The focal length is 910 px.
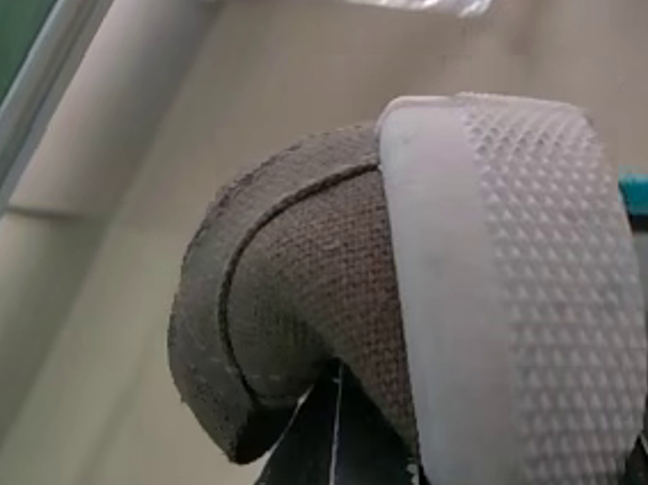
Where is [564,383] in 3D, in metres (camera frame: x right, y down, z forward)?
(0.017, 0.010, 0.064)

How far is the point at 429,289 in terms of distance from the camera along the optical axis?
0.215 ft

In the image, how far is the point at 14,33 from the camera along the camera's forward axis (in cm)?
41.1

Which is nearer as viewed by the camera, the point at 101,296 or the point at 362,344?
the point at 362,344

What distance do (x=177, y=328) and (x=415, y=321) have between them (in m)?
0.034

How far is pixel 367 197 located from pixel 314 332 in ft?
0.042

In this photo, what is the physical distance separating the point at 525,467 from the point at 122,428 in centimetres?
31.4

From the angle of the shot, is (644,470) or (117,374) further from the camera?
(117,374)

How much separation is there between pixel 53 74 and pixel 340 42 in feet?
0.399

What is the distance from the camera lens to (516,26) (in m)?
0.318

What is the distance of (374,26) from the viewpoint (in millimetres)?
370

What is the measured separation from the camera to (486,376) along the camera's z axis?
0.063 metres

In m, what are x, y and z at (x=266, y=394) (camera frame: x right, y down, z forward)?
(-0.005, 0.015, 0.088)

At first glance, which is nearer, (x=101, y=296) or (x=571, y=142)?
(x=571, y=142)

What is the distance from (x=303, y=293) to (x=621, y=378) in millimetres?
27

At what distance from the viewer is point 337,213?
76 millimetres

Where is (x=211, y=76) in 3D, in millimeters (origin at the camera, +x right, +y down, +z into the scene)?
(-49, -74, 427)

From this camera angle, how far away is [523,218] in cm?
6.8

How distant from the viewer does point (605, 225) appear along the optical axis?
7.0 cm

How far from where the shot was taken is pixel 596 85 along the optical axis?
28.5cm
